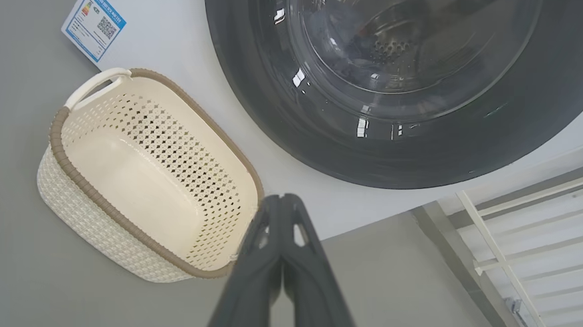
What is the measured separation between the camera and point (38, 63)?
468 mm

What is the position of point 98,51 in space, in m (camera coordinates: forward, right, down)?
(0.500, -0.306, -0.178)

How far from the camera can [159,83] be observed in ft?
1.543

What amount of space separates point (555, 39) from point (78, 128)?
0.584 metres

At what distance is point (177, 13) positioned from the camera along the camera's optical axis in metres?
0.431

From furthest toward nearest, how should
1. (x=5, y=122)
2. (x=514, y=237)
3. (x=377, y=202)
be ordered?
1. (x=514, y=237)
2. (x=377, y=202)
3. (x=5, y=122)

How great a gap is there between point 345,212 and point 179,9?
0.418 m

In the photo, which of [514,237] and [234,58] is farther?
[514,237]

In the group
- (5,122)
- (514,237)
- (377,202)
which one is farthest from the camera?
(514,237)

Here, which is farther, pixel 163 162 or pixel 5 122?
pixel 163 162

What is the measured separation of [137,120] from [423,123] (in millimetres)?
430

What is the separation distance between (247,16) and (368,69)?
0.178 m

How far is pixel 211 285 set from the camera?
1.782 feet

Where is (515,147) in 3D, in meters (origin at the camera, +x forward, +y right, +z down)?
(0.398, 0.278, -0.019)

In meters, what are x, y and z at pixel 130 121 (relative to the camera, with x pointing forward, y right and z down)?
(0.513, -0.257, -0.067)

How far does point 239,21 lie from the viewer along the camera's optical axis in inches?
15.46

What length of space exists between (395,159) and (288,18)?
23.9 centimetres

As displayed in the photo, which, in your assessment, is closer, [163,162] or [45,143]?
[45,143]

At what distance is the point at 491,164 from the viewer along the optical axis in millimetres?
420

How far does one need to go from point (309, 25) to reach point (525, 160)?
13.98 inches

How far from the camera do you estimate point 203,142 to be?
1.745ft

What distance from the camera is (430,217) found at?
1.454 m

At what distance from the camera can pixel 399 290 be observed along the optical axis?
3.581ft
